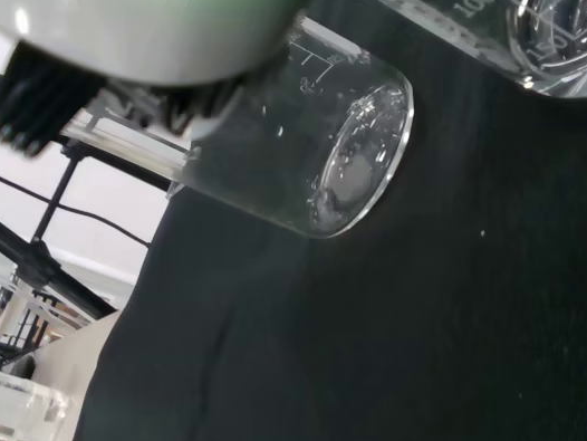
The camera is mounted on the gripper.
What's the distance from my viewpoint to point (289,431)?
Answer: Looks like 19.6 centimetres.
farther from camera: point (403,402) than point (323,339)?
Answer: No
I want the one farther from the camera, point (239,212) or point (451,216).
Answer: I think point (239,212).
